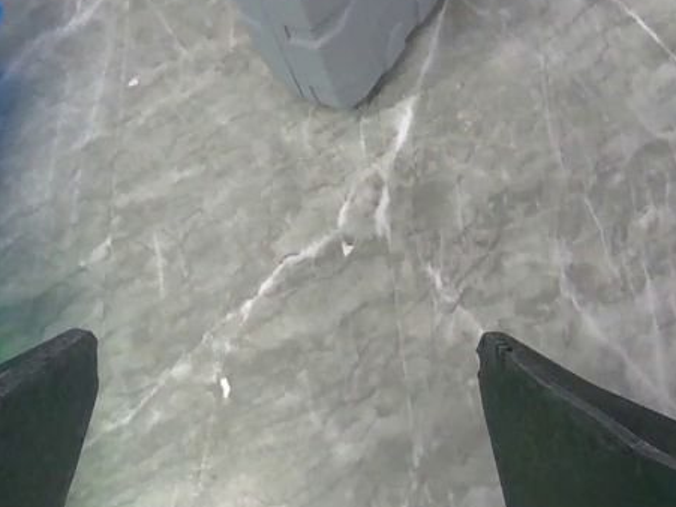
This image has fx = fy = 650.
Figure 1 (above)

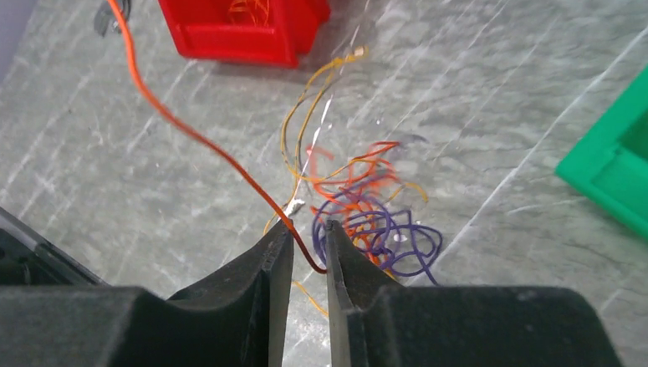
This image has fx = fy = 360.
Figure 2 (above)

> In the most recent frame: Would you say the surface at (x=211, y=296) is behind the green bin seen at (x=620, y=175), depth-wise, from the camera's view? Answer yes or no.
No
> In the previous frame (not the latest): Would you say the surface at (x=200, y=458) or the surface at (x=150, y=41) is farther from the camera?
The farther one is the surface at (x=150, y=41).
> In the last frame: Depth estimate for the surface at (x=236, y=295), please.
7.2 cm, roughly.
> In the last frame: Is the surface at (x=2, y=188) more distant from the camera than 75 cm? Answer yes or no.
No
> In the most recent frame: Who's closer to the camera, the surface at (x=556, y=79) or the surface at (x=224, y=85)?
The surface at (x=556, y=79), it seems.
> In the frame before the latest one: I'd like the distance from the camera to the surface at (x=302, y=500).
About 23.1 cm from the camera.
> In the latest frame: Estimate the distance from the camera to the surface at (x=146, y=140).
The camera is 34.9 cm from the surface at (x=146, y=140).
